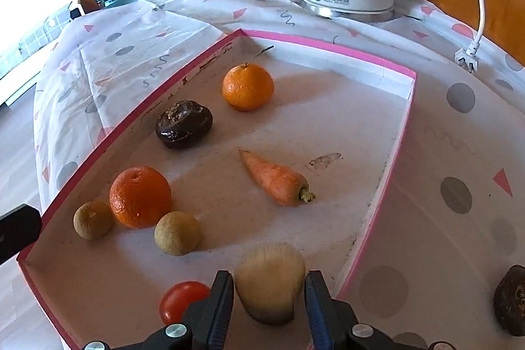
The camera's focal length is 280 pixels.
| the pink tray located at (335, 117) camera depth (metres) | 0.206 |
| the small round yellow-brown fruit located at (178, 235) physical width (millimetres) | 25 |
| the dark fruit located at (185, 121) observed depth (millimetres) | 183 |
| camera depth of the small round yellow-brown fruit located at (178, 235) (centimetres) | 14.2 |
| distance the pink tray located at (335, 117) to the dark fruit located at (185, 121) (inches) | 4.5 |
